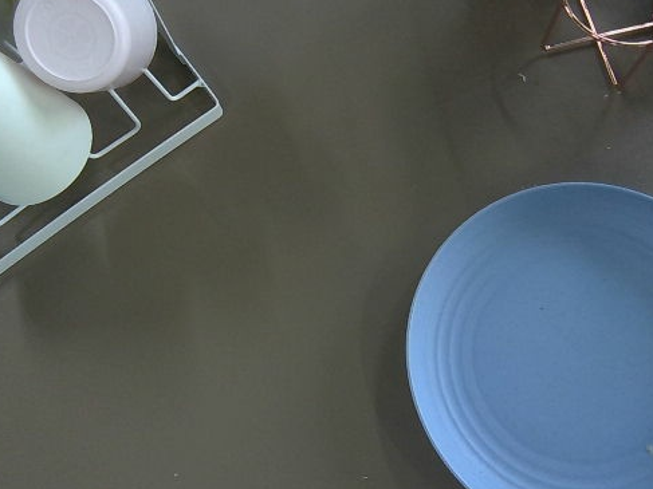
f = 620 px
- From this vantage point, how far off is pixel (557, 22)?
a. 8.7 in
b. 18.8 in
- b.
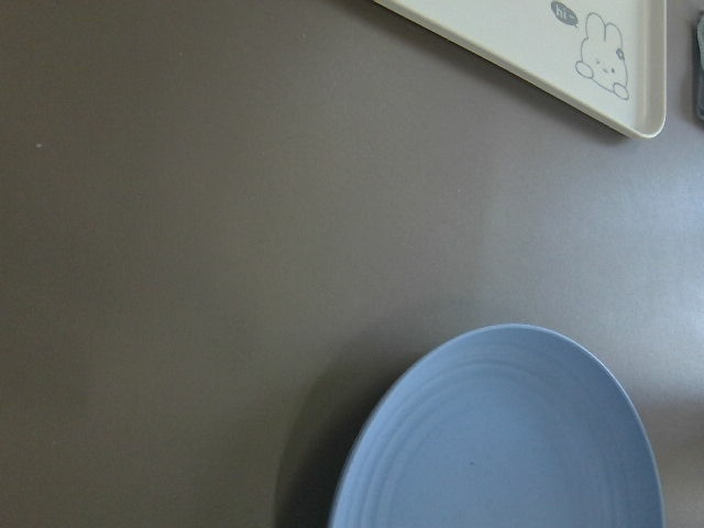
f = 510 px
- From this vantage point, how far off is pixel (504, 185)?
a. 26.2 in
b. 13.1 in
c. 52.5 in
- b.
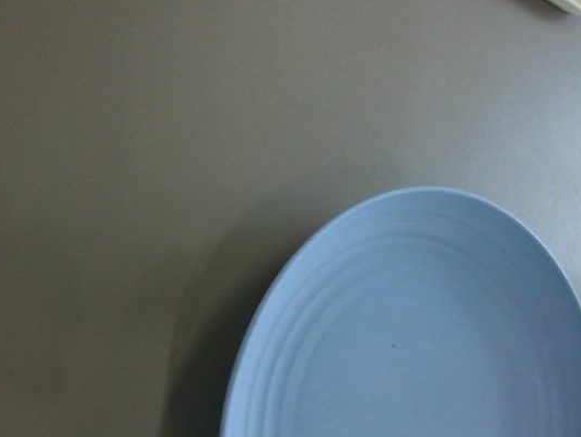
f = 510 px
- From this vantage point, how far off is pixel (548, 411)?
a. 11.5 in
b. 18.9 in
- a.
